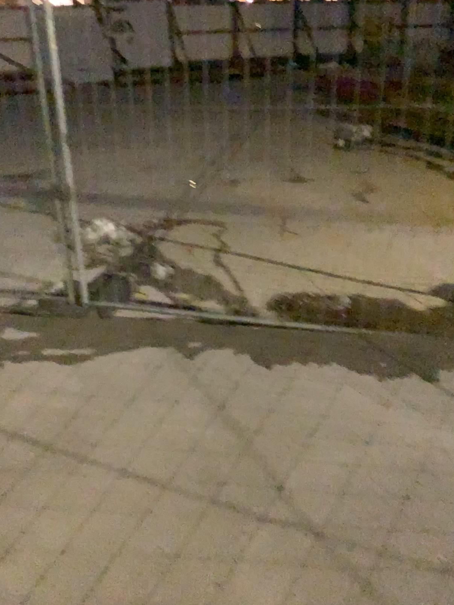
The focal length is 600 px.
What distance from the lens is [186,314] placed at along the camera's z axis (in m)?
3.72

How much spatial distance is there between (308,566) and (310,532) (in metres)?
0.14

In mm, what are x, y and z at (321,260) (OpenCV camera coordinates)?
(718, -313, 4549)

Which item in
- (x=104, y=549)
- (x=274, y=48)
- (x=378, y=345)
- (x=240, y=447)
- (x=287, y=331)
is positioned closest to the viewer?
(x=104, y=549)

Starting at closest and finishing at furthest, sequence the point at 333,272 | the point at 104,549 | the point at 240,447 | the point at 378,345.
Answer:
the point at 104,549
the point at 240,447
the point at 378,345
the point at 333,272

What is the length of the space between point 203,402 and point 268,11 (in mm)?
1815

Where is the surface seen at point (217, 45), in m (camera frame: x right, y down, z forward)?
(-0.05, -1.26, 2.93)

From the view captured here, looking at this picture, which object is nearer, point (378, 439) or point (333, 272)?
point (378, 439)

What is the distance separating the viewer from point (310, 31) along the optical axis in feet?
9.06

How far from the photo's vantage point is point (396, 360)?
2.95m

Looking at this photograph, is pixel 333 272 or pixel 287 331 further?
pixel 333 272

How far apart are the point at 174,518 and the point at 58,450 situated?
2.16 ft

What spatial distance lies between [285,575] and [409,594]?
0.35 m

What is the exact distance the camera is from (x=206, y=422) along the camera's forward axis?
2.55 meters

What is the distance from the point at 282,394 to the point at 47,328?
5.35ft

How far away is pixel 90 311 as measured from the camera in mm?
3836

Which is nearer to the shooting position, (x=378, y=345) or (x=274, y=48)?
(x=274, y=48)

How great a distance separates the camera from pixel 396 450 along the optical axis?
230cm

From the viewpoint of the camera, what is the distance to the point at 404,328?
3561 mm

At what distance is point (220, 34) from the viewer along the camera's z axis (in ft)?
9.52

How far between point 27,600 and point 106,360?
4.97 feet

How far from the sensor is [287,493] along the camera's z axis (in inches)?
83.3

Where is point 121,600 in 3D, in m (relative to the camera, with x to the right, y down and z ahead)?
(-0.30, 0.85, 1.73)
